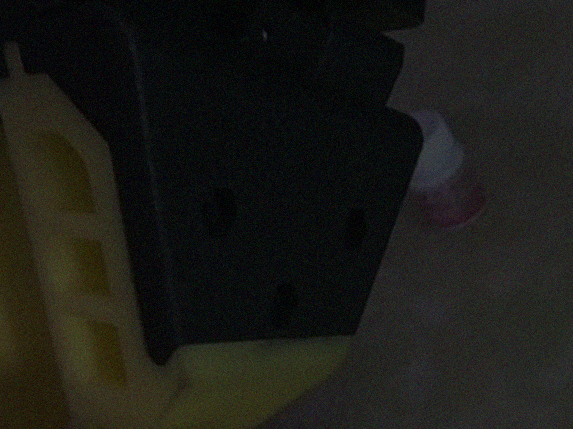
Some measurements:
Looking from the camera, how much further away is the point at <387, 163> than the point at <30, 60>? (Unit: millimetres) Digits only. 27
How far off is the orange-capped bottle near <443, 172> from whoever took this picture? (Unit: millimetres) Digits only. 327
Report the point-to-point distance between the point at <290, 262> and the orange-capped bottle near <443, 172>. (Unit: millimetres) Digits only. 244
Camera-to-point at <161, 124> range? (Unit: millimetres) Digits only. 74
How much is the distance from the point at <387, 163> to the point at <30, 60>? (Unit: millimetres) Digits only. 51
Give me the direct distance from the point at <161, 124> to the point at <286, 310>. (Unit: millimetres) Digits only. 32
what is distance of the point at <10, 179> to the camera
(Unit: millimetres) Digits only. 117
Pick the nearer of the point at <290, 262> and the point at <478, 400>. point at <290, 262>
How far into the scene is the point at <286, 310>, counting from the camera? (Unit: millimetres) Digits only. 95
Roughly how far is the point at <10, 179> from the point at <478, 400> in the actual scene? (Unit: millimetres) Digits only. 213
